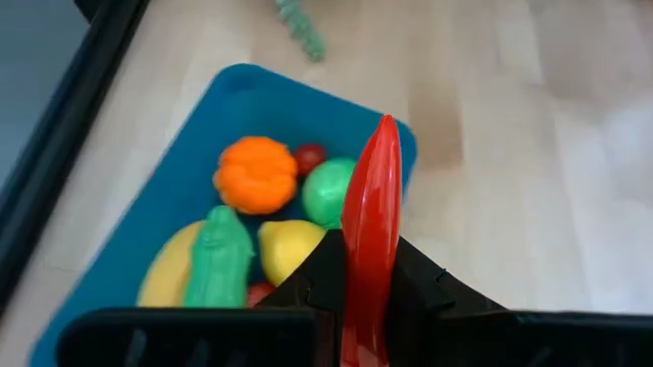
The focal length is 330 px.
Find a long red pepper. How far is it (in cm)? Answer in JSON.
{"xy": [369, 224], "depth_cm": 8.1}
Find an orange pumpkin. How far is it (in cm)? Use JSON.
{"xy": [256, 173], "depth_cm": 19.8}
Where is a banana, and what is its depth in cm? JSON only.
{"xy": [168, 269], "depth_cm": 16.9}
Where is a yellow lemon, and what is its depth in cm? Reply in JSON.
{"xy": [288, 248], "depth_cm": 17.9}
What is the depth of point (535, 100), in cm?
31.2
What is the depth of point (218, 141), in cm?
20.8
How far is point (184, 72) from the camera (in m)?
0.27
